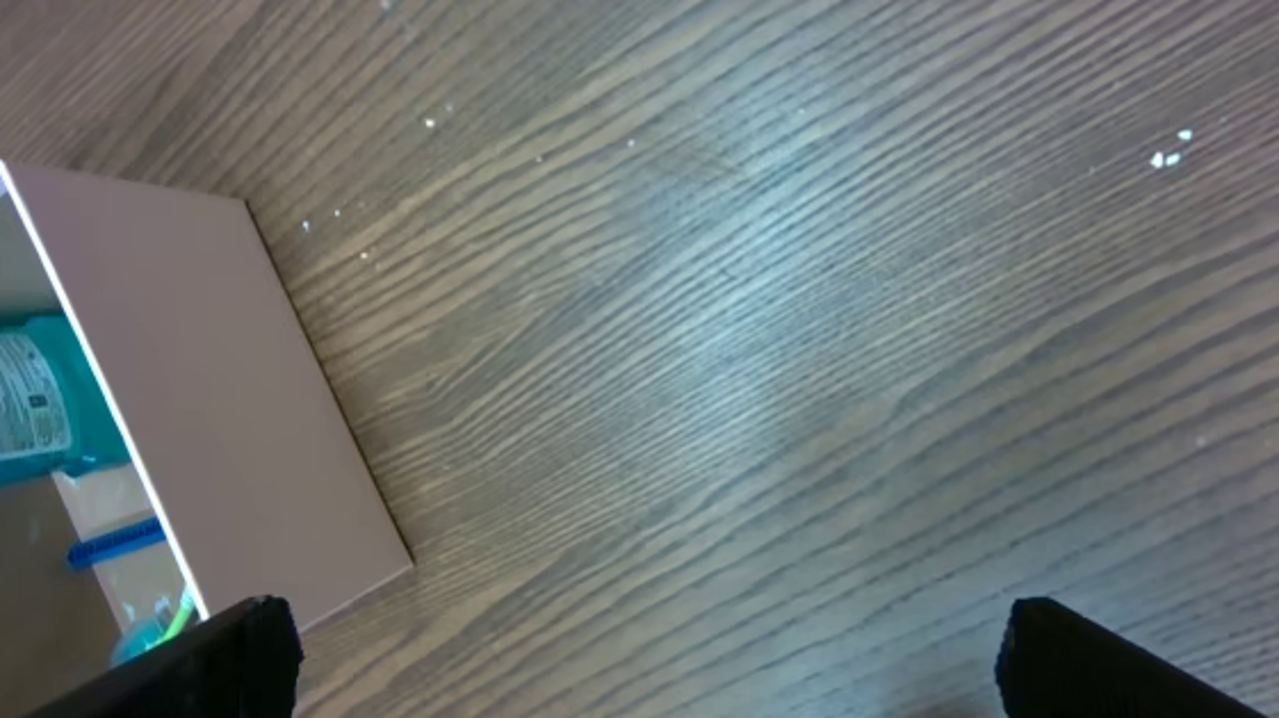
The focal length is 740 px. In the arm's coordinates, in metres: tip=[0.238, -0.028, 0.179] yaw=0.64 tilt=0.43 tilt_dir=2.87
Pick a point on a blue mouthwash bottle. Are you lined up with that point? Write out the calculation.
Blue mouthwash bottle: pixel (14, 420)
Where the gripper would land: (776, 417)
Error right in the image ≈ -0.305 m
Error up in the image ≈ -0.008 m
Image right, in the arm's axes = (cos(yaw), sin(yaw)) = (cos(0.64), sin(0.64)) = (0.802, 0.597)
Image up, in the arm's axes = (-sin(yaw), cos(yaw)) = (-0.597, 0.802)
Move = error right × image right + error up × image up = -0.305 × (0.802, 0.597) + (-0.008) × (-0.597, 0.802) = (-0.240, -0.189) m
Target = tip + move = (0.238, -0.028) + (-0.240, -0.189) = (-0.002, -0.217) m
Distance to move = √((-0.240)² + (-0.189)²) = 0.305 m
Lined up (within 0.02 m)? 0.305 ≥ 0.02, so no
